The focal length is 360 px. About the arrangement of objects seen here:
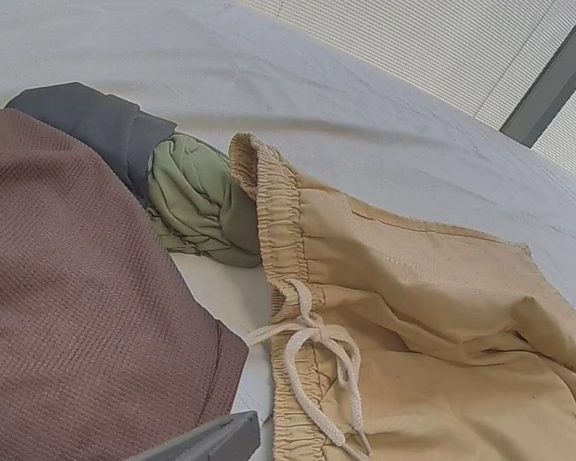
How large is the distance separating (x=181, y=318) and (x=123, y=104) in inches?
8.17

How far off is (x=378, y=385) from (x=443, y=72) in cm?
132.1

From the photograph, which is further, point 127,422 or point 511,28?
point 511,28

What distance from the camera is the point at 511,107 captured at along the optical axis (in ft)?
4.230

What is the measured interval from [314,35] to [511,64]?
79.3cm

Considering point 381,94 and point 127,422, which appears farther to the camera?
point 381,94

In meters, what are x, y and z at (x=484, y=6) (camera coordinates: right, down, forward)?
(0.650, -0.839, 1.046)

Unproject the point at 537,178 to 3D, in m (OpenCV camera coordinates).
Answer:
(0.742, -0.166, 0.906)

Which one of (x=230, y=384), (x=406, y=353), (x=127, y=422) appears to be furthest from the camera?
(x=406, y=353)

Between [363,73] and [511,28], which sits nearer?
[363,73]

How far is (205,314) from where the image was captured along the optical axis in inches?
9.15

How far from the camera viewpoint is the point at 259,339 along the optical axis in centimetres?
23.9

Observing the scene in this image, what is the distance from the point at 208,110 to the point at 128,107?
0.461ft

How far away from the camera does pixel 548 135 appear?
123.3 centimetres

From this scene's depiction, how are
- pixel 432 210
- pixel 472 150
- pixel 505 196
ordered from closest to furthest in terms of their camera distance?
1. pixel 432 210
2. pixel 505 196
3. pixel 472 150

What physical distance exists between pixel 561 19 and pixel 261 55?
125.1 cm

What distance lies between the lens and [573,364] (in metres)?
0.278

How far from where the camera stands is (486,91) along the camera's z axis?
49.53 inches

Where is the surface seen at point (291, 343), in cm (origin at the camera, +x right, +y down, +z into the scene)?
(0.0, 7.0, 22.6)

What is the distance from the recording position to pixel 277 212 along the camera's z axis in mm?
249

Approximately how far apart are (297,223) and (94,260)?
0.415 ft

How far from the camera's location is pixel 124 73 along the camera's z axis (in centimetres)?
44.3

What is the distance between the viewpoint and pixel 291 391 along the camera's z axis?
219 millimetres
